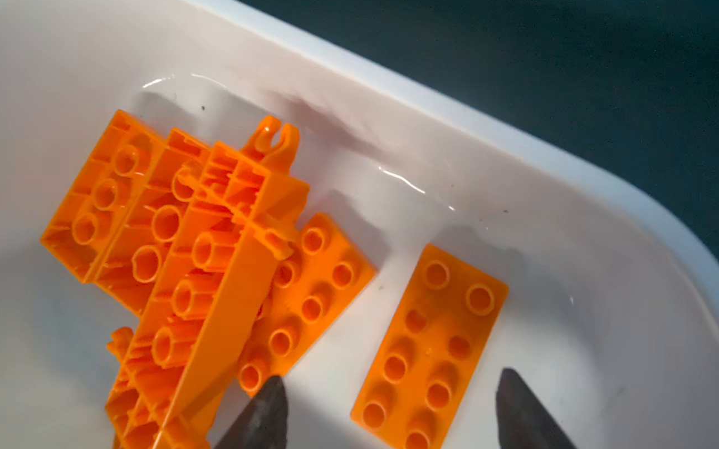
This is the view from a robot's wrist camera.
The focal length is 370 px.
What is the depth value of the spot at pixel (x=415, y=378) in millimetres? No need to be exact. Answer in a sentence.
The distance from the camera to the spot at pixel (x=415, y=378) comes out to 130 millimetres.
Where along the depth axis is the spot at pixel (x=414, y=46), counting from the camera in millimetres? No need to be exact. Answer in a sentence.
The spot at pixel (x=414, y=46) appears at a camera distance of 148 millimetres.
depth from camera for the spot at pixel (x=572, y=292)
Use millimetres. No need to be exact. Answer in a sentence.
The range from the camera to the spot at pixel (x=572, y=292) is 130 millimetres.
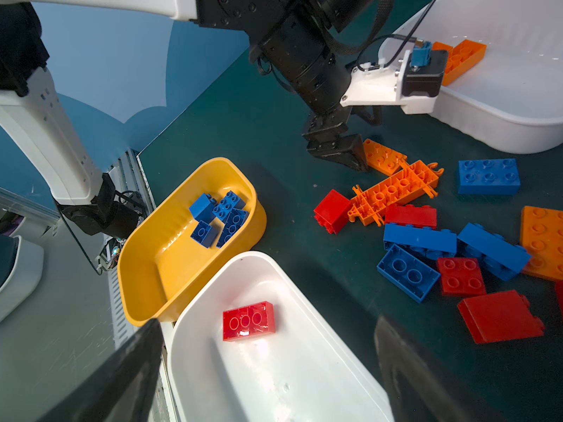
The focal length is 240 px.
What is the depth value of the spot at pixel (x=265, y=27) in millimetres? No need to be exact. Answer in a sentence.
The distance from the camera to the spot at pixel (x=265, y=27) comes out to 204 millimetres.
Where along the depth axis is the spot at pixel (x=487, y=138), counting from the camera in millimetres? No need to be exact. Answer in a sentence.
The spot at pixel (x=487, y=138) appears at a camera distance of 291 millimetres.
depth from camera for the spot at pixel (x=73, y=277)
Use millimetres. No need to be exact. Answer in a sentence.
The range from the camera to the spot at pixel (x=73, y=277) is 512 millimetres.
